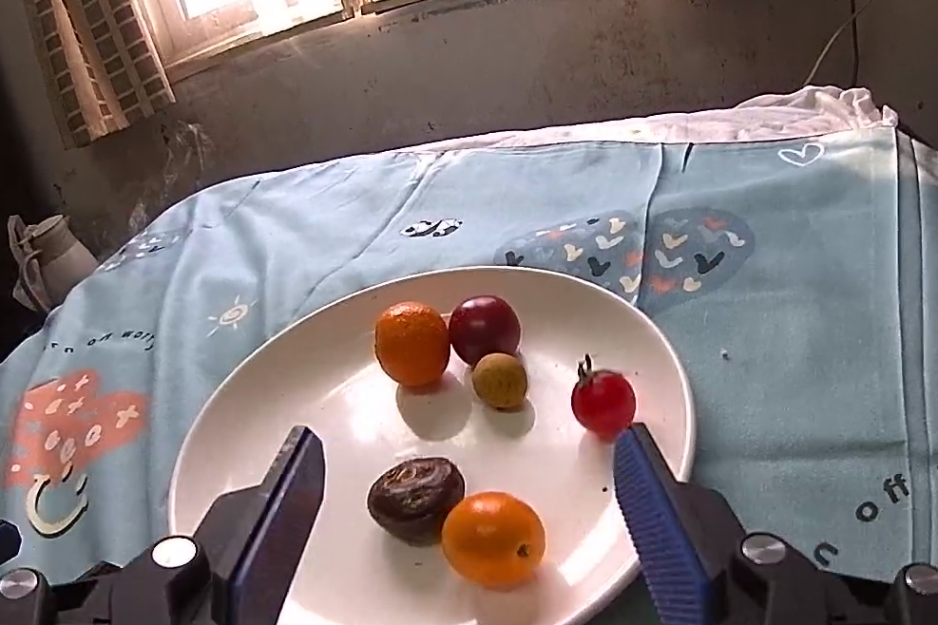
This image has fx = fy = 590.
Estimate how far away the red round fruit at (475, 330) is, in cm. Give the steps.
Physical span ≈ 3.8 cm
Edge pixels: (450, 338), (518, 318)
Span in pixels = √((518 - 450)² + (338 - 318)²) = 71 px
Depth = focal length · physical span / span in pixels = 590 · 3.8 / 71 = 31.6 cm
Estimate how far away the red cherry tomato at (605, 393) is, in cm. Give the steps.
Physical span ≈ 2.9 cm
Edge pixels: (586, 429), (618, 372)
Span in pixels = √((618 - 586)² + (429 - 372)²) = 65 px
Depth = focal length · physical span / span in pixels = 590 · 2.9 / 65 = 26.3 cm
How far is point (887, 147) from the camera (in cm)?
37.5
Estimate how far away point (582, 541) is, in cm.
22.0
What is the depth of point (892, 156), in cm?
36.2
